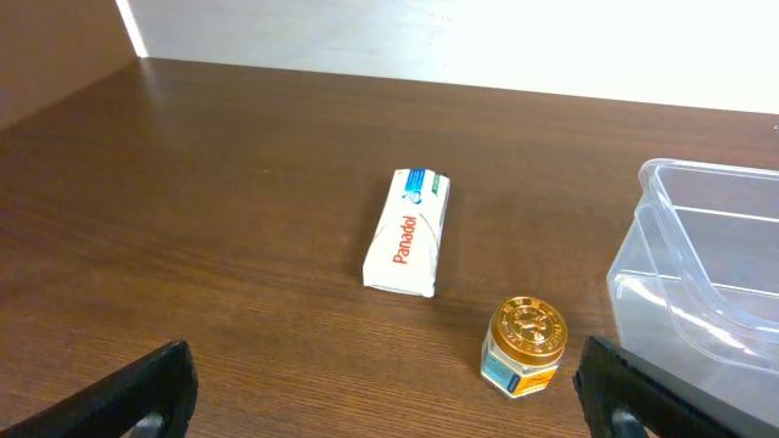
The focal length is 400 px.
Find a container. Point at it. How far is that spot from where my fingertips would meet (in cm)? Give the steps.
Where the fingertips would meet: pixel (386, 359), depth ≈ 9.5 cm
Container: pixel (526, 338), depth ≈ 20.9 cm
Forward = object depth − fingertip depth = 20.9 − 9.5 = 11.4 cm
Right of the fingertips ≈ 7.3 cm
Down from the fingertips ≈ 2.9 cm
Distance = √(forward² + right² + down²) = √(11.4² + 7.3² + 2.9²) = 13.8 cm
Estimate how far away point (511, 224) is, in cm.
35.3
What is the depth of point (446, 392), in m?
0.24
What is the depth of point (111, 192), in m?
0.38
